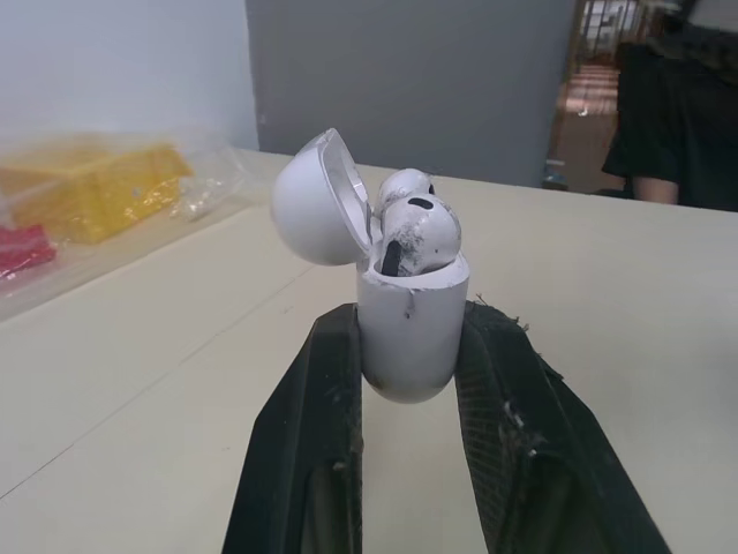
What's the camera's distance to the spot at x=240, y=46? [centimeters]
approximately 77.0 centimeters
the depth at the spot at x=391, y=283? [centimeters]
approximately 7.3 centimeters
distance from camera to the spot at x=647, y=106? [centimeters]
approximately 87.9 centimeters
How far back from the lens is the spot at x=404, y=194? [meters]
approximately 0.084 meters
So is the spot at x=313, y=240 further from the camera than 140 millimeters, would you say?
no
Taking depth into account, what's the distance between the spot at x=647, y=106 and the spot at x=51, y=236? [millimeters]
approximately 1001 millimeters
